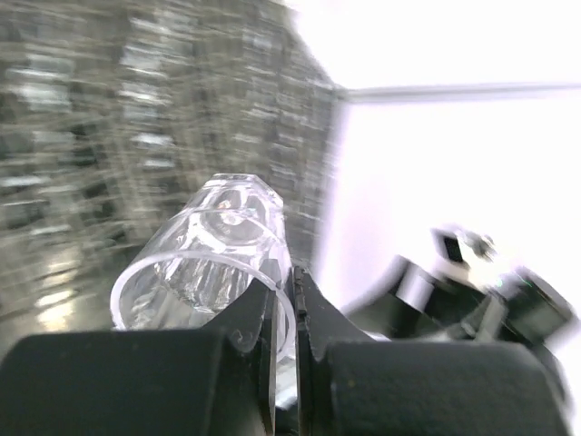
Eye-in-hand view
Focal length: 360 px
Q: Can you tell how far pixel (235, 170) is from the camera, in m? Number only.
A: 0.566
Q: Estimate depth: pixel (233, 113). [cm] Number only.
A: 54.5
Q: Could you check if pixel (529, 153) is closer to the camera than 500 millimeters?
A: no
